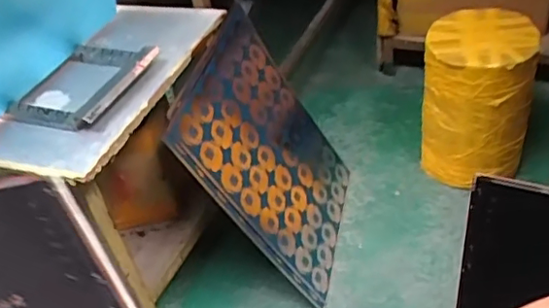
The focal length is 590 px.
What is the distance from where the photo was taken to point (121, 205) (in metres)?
1.109

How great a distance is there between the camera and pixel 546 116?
159.2 centimetres

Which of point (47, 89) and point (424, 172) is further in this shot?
point (424, 172)

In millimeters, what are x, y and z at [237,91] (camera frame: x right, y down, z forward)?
(-70, -117, 1123)

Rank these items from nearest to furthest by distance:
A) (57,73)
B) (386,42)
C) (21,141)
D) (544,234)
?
(544,234) → (21,141) → (57,73) → (386,42)

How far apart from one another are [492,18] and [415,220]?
18.60 inches

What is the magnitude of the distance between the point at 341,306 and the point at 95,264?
0.860m

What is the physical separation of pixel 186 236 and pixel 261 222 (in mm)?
164

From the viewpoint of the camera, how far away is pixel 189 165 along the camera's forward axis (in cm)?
95.8

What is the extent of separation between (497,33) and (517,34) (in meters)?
0.044

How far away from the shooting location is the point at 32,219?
1.301 ft

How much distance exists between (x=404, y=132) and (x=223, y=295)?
670 mm

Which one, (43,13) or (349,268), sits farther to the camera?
(349,268)

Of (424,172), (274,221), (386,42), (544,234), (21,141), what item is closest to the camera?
(544,234)

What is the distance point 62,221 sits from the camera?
1.313 feet

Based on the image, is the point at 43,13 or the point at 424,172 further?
the point at 424,172

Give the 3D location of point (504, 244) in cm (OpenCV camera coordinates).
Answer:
(26.3, 10.3, 67.6)

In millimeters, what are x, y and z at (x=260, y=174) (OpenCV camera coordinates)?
(-25, 38, 1104)

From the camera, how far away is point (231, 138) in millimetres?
1056

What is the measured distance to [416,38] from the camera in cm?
178.8

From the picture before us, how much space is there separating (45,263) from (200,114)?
0.636 metres

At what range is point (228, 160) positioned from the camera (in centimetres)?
104.1

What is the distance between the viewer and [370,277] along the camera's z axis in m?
1.221
